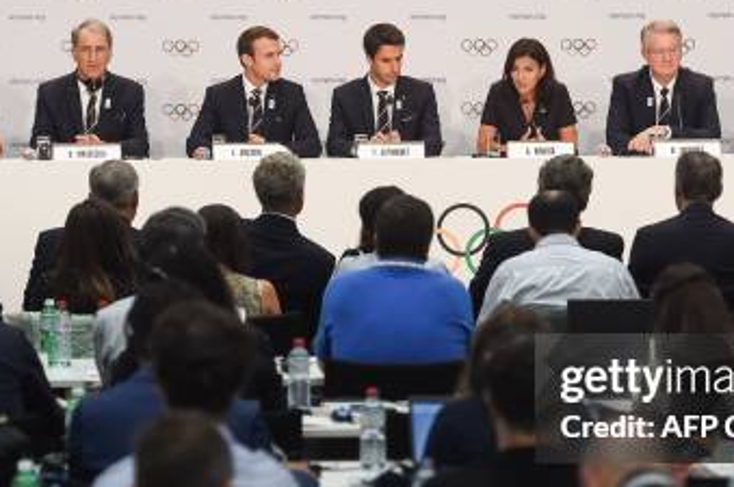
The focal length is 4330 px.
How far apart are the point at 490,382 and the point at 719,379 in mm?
3787

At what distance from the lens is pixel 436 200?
22.2 metres

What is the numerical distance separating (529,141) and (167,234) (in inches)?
342

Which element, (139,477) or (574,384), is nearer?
(139,477)

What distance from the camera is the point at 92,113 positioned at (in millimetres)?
24208

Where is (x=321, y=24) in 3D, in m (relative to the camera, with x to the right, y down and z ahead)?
(-0.29, -1.37, 27.21)

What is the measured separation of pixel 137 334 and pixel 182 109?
1549 cm

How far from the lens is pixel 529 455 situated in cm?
915

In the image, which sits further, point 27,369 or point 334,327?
point 334,327

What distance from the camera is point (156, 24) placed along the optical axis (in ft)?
89.0

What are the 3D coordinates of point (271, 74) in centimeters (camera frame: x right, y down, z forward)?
(-53, -94, 2415)

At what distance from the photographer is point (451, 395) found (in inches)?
574

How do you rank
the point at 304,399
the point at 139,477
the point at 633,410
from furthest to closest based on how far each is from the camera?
1. the point at 304,399
2. the point at 633,410
3. the point at 139,477

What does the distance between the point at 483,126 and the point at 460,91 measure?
3.42 metres

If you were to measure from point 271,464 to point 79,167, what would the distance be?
12.7 meters

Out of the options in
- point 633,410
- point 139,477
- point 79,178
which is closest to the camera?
point 139,477

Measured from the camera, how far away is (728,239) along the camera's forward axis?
18.2 m

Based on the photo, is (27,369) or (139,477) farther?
(27,369)

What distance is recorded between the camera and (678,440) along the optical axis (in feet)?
40.5

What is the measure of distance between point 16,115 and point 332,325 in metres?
11.6

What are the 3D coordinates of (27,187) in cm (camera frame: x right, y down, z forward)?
(-173, -29, 2205)

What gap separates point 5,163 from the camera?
22.0m

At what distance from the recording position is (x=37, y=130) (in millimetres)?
24117
